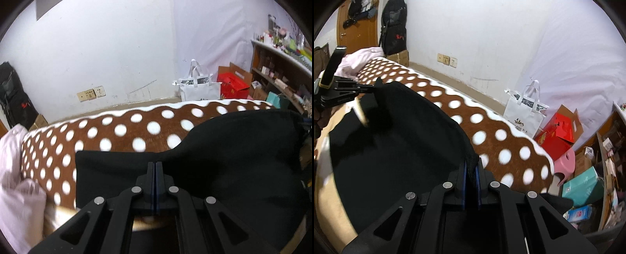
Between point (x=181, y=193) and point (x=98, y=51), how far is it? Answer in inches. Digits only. 34.8
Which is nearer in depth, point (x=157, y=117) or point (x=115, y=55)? point (x=157, y=117)
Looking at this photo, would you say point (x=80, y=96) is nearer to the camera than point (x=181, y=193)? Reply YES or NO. NO
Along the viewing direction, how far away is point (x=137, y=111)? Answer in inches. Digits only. 10.6
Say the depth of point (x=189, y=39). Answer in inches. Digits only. 22.6
